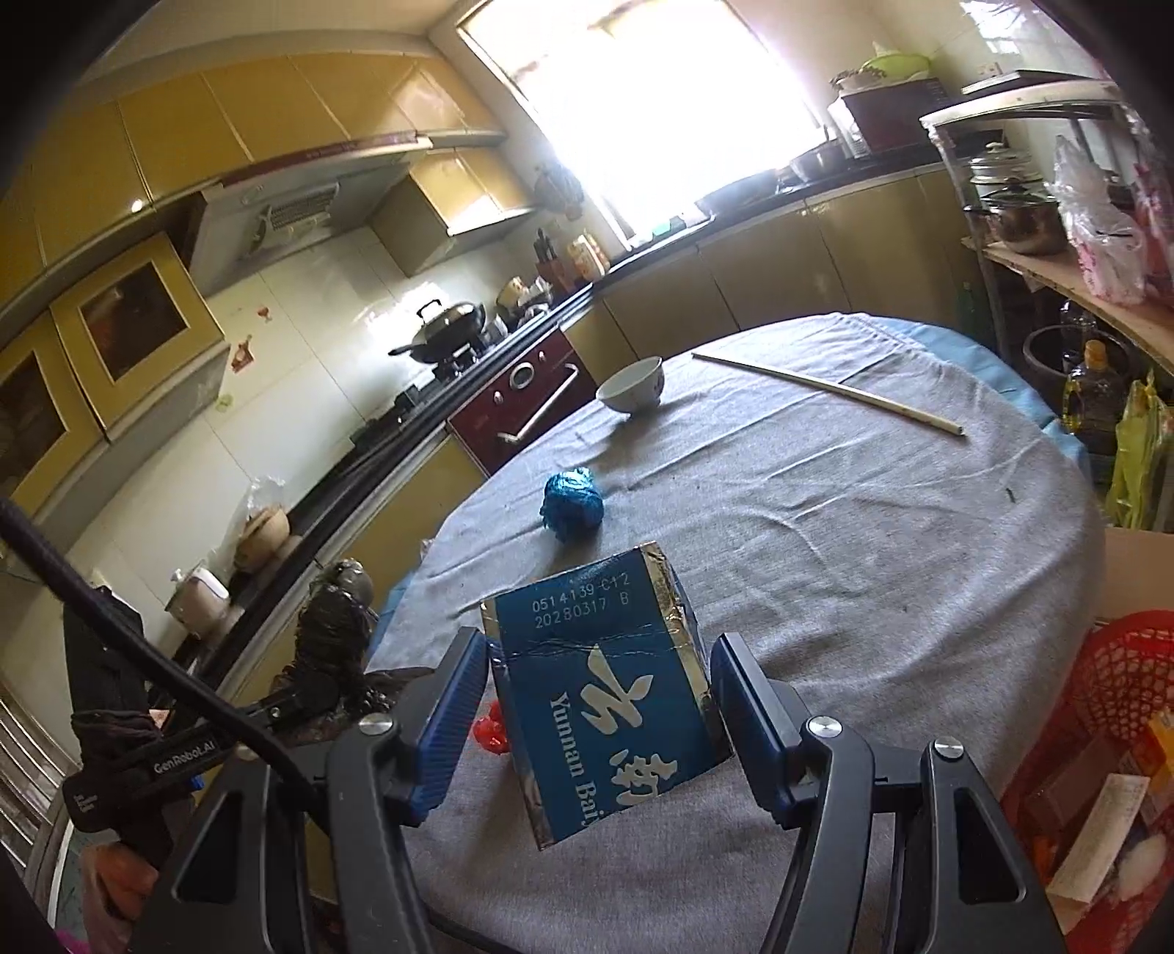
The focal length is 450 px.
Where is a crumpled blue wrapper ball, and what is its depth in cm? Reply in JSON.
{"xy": [573, 503], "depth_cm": 46.2}
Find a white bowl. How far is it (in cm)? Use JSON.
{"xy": [635, 385], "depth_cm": 63.3}
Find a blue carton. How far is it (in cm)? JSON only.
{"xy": [607, 691], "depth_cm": 10.7}
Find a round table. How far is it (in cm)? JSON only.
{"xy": [844, 515], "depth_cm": 30.2}
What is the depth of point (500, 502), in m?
0.73
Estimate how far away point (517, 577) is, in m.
0.51
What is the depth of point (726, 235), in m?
1.27
